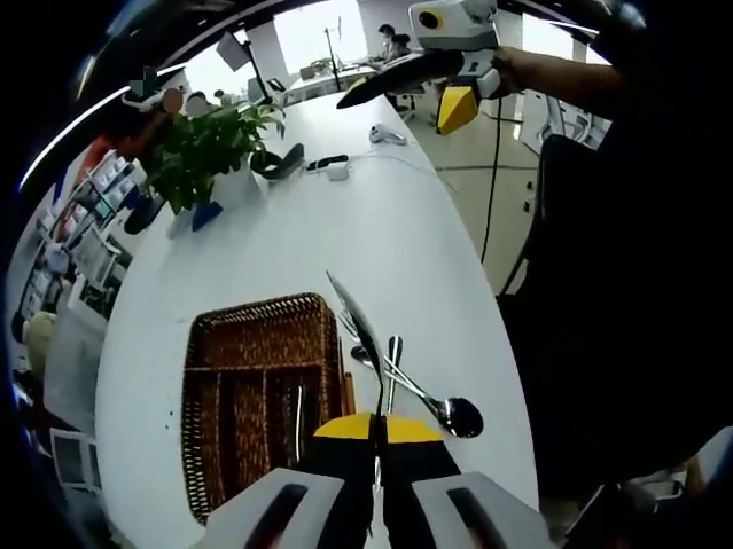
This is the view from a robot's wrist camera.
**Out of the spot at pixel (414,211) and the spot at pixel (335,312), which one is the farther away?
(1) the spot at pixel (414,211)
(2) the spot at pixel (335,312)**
(1) the spot at pixel (414,211)

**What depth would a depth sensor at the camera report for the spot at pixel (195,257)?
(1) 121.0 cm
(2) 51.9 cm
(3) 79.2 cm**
(2) 51.9 cm

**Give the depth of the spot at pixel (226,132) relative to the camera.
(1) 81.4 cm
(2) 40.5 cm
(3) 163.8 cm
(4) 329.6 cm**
(2) 40.5 cm

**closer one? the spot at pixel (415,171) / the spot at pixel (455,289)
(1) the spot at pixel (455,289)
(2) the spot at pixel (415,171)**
(1) the spot at pixel (455,289)

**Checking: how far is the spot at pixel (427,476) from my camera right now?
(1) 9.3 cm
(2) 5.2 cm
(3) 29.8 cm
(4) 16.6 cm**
(2) 5.2 cm

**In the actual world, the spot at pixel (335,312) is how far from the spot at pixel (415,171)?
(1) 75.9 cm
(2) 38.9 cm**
(2) 38.9 cm

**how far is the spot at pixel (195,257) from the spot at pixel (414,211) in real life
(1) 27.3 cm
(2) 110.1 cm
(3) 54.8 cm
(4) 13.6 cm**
(3) 54.8 cm

